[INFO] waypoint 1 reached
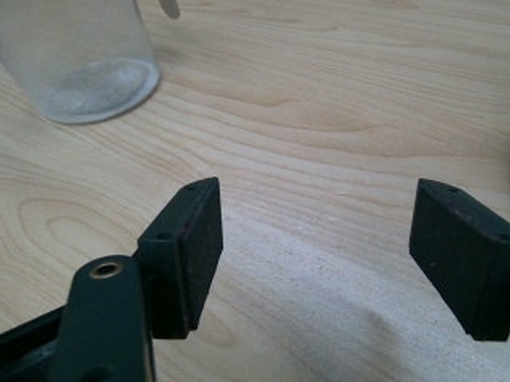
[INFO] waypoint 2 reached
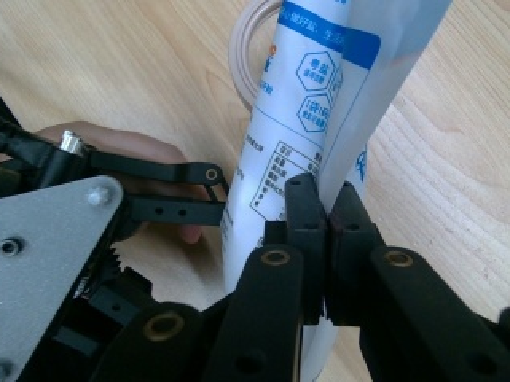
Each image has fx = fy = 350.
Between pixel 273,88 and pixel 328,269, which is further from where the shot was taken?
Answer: pixel 273,88
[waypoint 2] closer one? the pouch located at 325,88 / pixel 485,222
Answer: pouch located at 325,88
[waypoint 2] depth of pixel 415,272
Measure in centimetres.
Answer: 6.6
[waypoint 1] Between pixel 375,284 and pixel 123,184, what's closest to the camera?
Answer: pixel 375,284
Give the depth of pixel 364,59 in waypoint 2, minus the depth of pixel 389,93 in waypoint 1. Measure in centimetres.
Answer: -11.9
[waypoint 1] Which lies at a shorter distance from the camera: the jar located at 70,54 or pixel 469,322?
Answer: pixel 469,322
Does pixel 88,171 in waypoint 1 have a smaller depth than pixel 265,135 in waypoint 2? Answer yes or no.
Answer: No
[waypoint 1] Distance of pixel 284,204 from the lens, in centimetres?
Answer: 15.5
